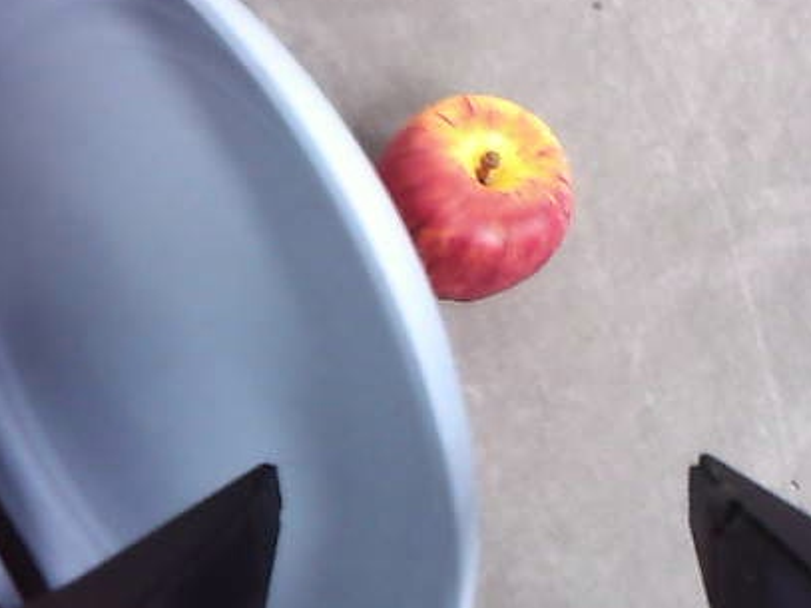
The distance from the fingertips to the apple is 8 inches.
